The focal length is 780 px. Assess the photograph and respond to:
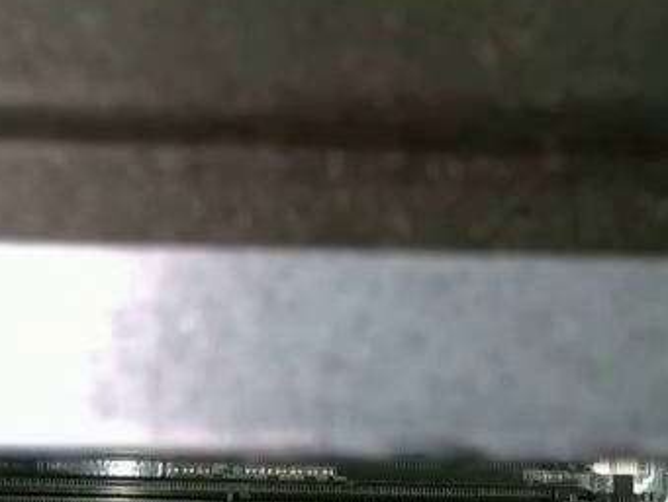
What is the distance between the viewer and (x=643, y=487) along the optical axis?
0.544 ft

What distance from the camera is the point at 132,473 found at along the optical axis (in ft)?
0.53

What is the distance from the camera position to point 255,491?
0.17m

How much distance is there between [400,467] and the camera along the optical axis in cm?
16.3

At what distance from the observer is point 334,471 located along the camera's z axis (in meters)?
0.16

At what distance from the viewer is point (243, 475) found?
0.529 feet

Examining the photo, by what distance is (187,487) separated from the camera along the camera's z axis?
0.17m

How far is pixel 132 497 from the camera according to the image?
0.541ft

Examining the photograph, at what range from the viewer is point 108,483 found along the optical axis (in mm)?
166
